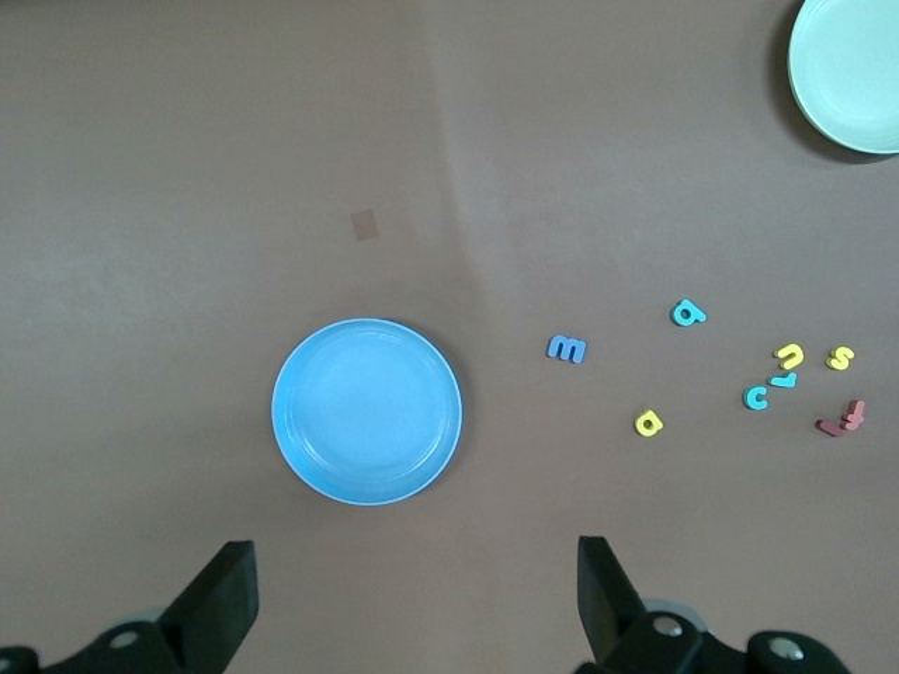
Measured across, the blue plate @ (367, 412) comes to 19.9 cm.
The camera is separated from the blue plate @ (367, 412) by 58.4 cm.
